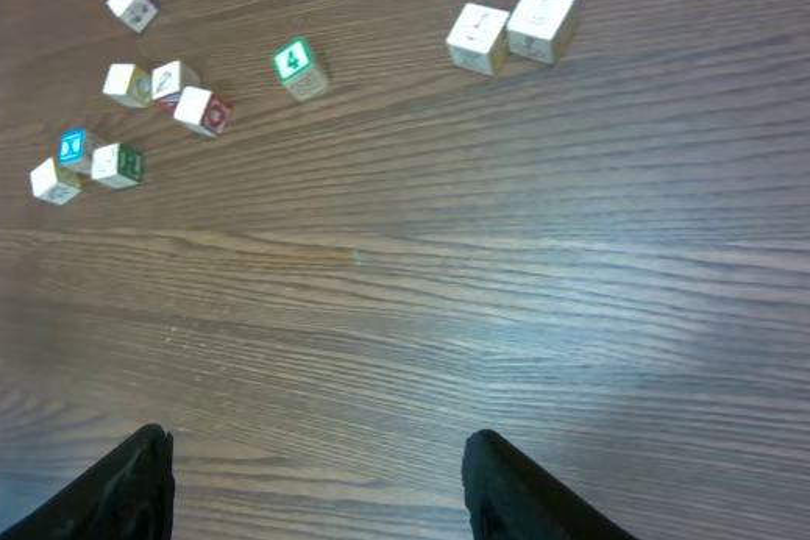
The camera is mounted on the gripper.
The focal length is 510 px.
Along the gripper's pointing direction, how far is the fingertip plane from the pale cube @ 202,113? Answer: 14.0 inches
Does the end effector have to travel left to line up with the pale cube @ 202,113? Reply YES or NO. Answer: YES
